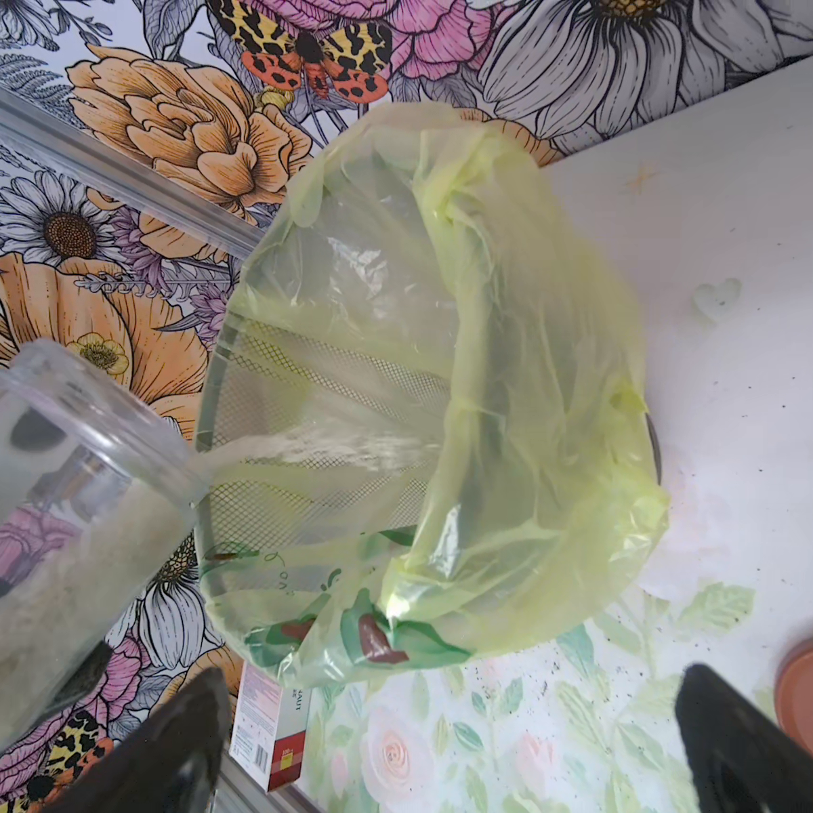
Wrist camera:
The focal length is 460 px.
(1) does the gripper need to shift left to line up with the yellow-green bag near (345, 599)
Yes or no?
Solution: yes
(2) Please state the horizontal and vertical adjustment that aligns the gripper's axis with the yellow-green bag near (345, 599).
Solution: 4.1 cm to the left, 4.1 cm down
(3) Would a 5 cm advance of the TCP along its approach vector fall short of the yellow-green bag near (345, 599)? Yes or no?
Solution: yes
